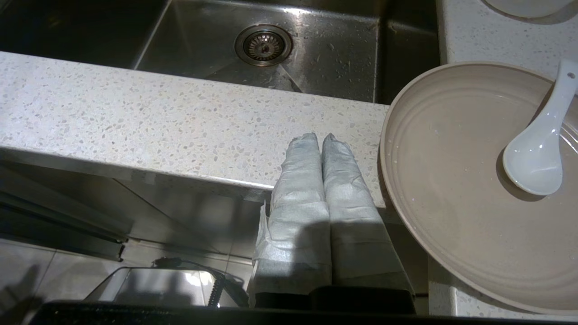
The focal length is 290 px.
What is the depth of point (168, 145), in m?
0.248
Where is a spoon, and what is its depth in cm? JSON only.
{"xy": [533, 160], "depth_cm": 22.4}
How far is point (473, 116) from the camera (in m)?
0.250
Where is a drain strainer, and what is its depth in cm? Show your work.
Position in the image: (263, 41)
Edge pixels: (235, 45), (291, 45)
Span in the image = 291 - 235 = 56 px
Real span ≈ 11.4 cm
Distance = focal length × real span / span in the image = 290 × 11.4 / 56 = 59.0 cm
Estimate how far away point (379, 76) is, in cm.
54.9
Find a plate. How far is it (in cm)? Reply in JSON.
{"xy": [496, 231], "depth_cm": 21.2}
